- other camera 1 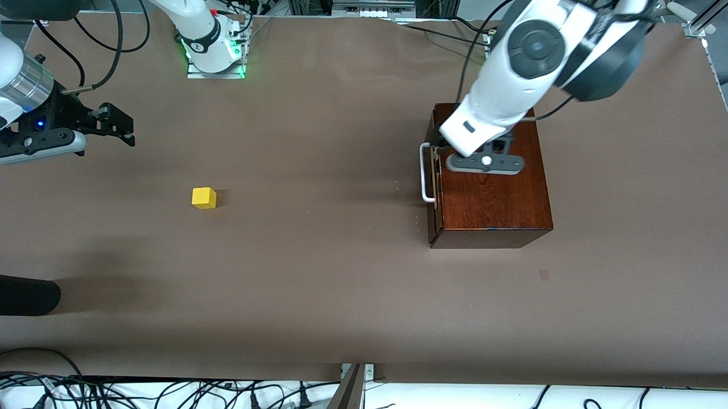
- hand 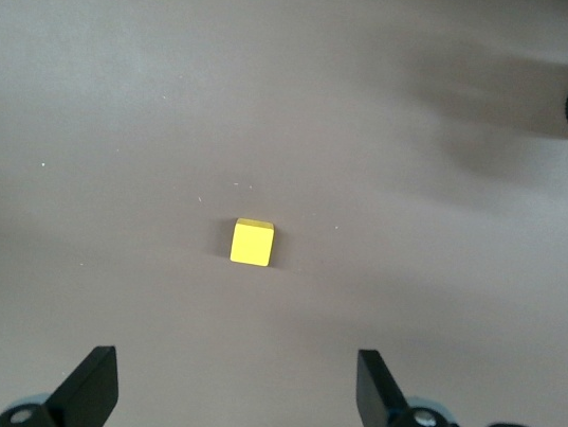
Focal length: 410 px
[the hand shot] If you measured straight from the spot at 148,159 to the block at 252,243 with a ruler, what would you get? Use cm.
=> about 18.4 centimetres
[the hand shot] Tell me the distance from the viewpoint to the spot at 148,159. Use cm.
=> about 54.9 centimetres
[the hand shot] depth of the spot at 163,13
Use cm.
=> about 52.2 centimetres
